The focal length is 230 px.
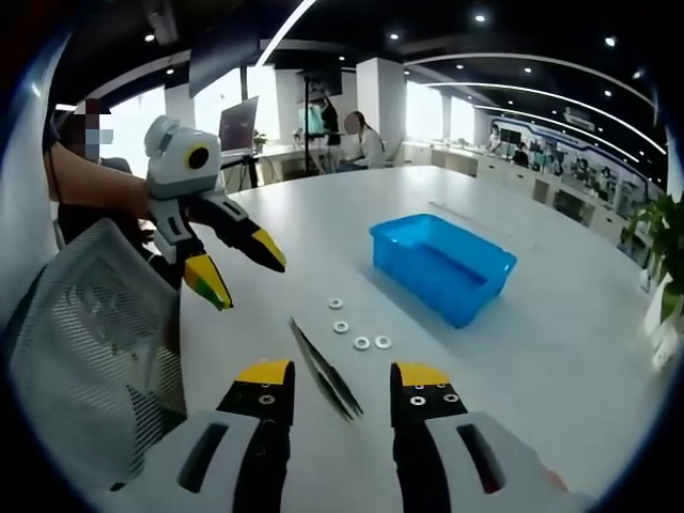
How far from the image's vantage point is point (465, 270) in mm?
292

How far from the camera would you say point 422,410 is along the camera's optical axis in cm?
6.7

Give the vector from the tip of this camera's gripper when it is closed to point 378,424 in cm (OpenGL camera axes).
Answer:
(2.1, -5.8, -0.9)

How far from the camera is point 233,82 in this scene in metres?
2.543

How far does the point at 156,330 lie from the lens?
0.204 meters

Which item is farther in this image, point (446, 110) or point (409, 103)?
point (446, 110)

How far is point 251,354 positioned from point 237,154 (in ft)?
2.986

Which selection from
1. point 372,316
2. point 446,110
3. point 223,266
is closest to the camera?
point 372,316

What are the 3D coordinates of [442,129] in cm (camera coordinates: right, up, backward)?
(225.7, 302.5, -420.0)

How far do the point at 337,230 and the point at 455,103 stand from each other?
5.711m

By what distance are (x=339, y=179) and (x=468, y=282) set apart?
0.646 metres

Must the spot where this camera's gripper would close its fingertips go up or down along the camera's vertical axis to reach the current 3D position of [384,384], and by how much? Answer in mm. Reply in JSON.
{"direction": "down", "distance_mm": 39}

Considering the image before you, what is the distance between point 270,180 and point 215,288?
8.270 ft

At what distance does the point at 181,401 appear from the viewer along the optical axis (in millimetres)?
146

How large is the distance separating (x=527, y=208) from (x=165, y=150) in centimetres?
92.6

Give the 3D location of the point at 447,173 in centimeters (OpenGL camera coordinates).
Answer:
(50.4, 43.3, -97.0)

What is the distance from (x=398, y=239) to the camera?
1.066 ft

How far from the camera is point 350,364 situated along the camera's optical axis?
184 mm

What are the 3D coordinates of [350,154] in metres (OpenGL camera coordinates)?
(0.067, 1.248, -2.427)

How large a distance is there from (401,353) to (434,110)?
5.477 m

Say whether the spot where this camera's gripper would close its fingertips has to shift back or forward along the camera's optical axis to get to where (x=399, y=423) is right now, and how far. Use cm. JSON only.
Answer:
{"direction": "back", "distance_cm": 5.9}

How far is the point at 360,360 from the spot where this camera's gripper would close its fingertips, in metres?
0.068

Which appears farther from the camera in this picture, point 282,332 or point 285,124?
point 285,124

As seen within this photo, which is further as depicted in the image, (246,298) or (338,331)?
(246,298)

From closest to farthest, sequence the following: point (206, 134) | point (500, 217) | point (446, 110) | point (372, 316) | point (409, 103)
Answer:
point (206, 134) < point (372, 316) < point (500, 217) < point (409, 103) < point (446, 110)

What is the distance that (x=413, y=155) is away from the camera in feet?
10.370

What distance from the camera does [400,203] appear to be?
0.544m
